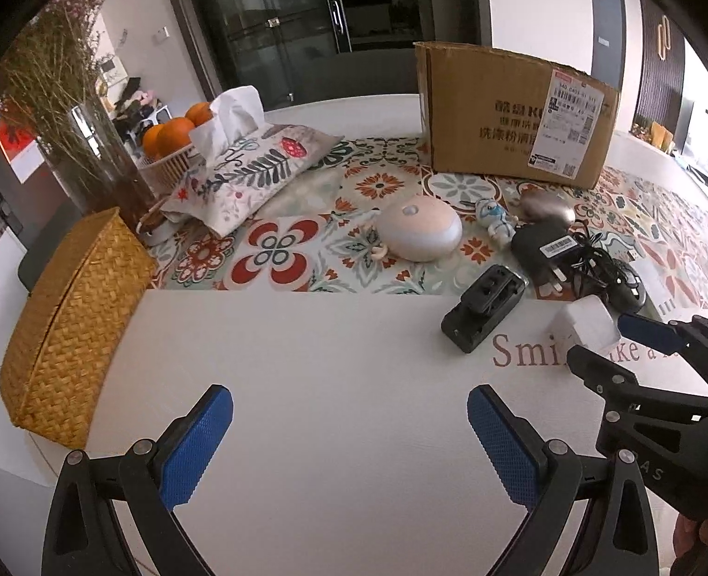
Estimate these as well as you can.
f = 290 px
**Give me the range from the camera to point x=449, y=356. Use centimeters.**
~18.1 centimeters

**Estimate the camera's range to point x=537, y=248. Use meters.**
~0.190 meters

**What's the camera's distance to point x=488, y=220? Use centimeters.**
~23.1 centimeters

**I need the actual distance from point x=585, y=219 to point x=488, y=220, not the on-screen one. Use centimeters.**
~14.5 centimeters

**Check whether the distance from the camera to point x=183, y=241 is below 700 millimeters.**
Yes

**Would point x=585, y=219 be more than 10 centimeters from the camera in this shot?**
Yes

